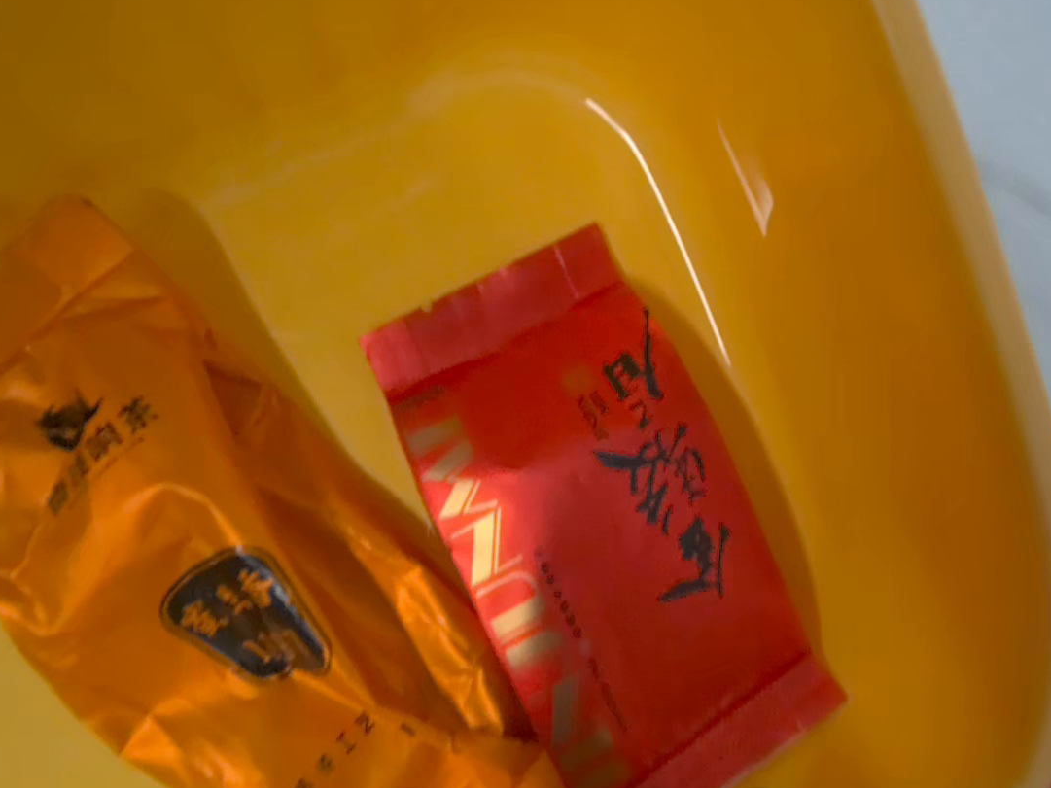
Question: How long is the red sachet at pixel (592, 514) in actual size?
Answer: 9.9 centimeters

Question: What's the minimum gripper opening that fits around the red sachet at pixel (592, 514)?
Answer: 5.3 centimeters

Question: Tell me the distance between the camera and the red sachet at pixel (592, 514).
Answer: 11.9 centimeters

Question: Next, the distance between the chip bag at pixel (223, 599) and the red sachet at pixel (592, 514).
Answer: 6.5 centimeters

